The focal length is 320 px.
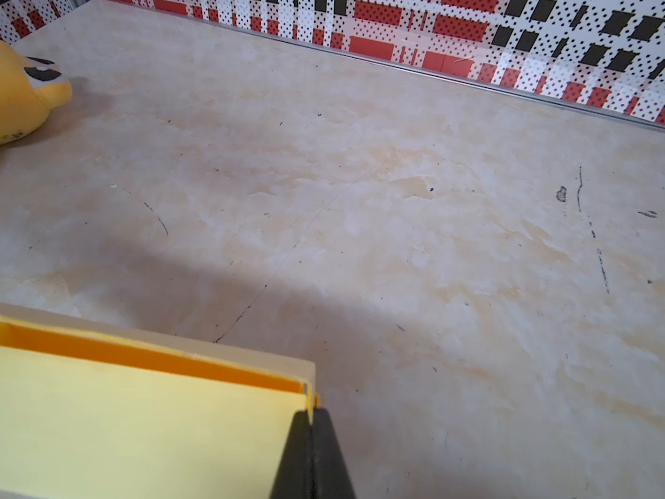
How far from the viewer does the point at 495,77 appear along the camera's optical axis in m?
0.47

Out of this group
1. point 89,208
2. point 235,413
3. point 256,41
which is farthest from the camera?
point 256,41

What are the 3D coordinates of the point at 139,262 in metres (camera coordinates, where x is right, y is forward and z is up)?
(-0.162, 0.252, -0.010)

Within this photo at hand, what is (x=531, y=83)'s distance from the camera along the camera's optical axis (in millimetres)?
463

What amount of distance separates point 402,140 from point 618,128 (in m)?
0.26

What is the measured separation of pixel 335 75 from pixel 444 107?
0.14 meters

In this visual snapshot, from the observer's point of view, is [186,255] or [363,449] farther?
[186,255]

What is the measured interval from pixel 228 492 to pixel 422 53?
53.9cm

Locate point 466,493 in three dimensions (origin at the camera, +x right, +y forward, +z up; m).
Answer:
(0.077, 0.191, -0.134)

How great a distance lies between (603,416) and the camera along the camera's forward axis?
0.22 metres

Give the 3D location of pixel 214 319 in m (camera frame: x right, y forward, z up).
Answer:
(-0.090, 0.232, -0.050)

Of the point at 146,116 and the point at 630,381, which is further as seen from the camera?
the point at 146,116

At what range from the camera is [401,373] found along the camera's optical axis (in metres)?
0.22

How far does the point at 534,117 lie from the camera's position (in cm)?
39.9

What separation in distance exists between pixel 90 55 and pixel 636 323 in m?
0.66

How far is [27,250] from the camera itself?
9.78 inches

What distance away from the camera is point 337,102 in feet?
1.28

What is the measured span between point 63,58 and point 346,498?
587mm

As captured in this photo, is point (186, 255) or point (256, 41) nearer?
point (186, 255)

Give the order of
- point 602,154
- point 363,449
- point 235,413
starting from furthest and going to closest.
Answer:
point 602,154 → point 363,449 → point 235,413

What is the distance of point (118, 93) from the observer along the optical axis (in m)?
0.37

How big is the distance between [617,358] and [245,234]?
29.6 cm

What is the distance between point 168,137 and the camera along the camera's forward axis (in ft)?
1.10
